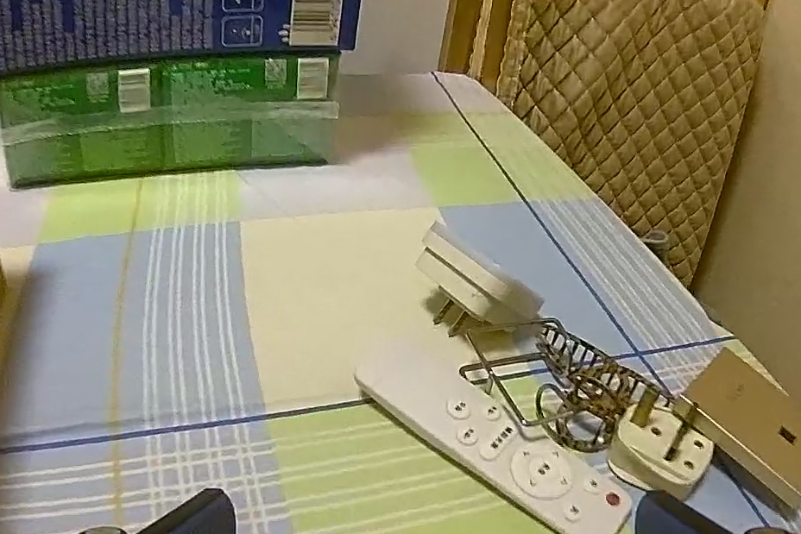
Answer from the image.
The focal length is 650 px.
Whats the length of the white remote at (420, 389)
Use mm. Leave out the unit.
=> 149
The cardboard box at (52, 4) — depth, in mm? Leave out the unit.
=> 334
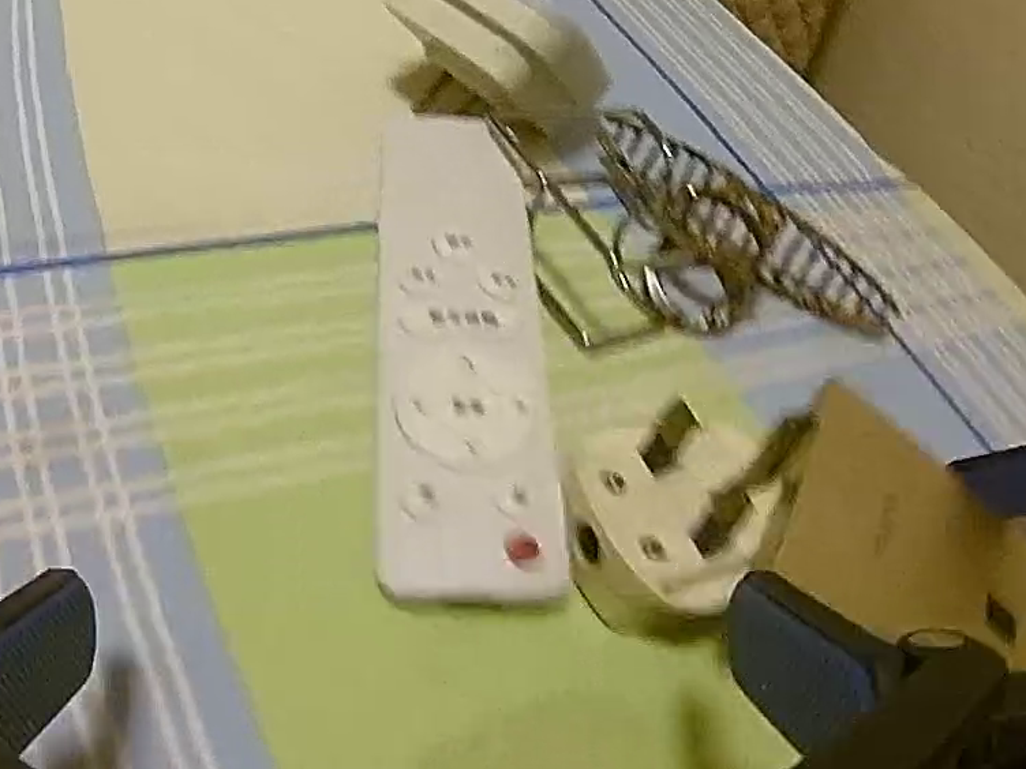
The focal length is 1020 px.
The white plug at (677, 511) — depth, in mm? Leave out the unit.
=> 218
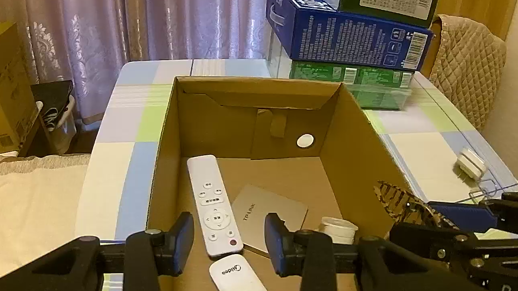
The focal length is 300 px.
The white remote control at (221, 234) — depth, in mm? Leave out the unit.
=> 314
